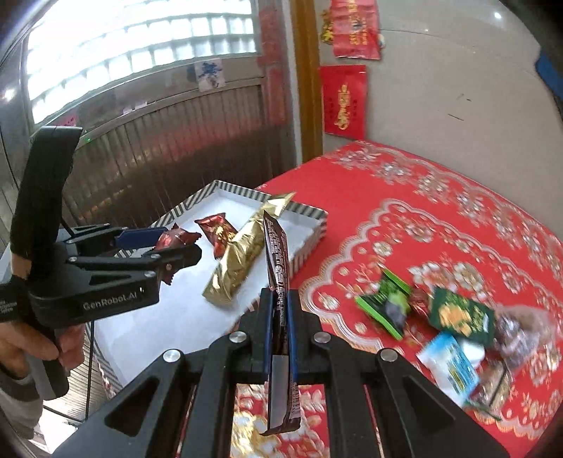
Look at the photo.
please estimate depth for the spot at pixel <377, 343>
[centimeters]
It's 18.2 centimeters away.
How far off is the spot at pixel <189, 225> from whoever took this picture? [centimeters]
Roughly 34.8 centimeters from the viewpoint.
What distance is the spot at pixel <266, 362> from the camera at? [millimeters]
It's roughly 68 millimeters from the lens.
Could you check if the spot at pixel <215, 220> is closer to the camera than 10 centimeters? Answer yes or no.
no
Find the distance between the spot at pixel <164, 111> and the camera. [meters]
That's 0.388 meters.
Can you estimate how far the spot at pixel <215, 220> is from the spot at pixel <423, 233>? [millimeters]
Around 320 millimeters.
